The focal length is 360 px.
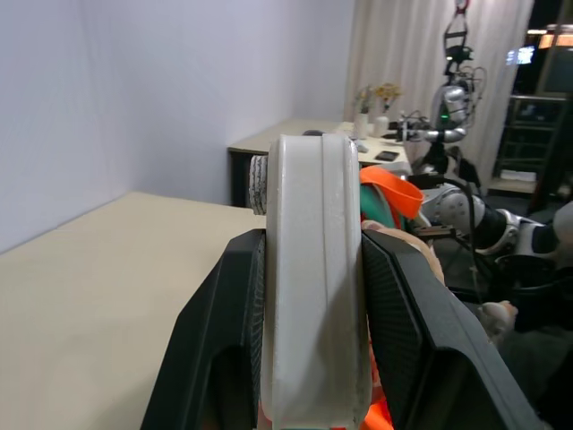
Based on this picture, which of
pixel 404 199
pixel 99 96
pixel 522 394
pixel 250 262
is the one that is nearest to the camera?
pixel 522 394

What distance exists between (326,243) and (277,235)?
1.3 cm

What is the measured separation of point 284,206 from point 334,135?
0.084 ft

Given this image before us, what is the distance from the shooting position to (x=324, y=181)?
94mm

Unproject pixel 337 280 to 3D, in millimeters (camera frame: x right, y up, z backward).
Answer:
(12, -16, -85)

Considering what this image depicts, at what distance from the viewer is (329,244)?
88mm

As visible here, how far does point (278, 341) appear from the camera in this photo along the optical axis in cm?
8.1

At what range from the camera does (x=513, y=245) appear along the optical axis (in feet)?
1.41

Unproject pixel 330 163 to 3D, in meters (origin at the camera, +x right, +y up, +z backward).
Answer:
(0.012, 0.014, -0.096)

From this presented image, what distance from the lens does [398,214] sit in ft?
0.88

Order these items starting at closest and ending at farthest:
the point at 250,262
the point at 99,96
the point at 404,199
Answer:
the point at 250,262 < the point at 404,199 < the point at 99,96

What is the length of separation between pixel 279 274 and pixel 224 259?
0.02 metres

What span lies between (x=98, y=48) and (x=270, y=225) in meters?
0.79

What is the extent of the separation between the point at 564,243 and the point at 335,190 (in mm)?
431

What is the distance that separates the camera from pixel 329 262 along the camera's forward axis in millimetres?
87

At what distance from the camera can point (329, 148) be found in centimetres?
9.8

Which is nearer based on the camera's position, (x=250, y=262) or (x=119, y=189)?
(x=250, y=262)

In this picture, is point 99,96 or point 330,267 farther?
point 99,96

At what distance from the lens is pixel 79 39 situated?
2.167ft

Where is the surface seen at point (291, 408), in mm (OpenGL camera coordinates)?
(1, -44, -80)

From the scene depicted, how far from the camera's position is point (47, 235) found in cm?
65.0

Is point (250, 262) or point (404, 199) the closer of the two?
point (250, 262)

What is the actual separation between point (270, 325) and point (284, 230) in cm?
2.3
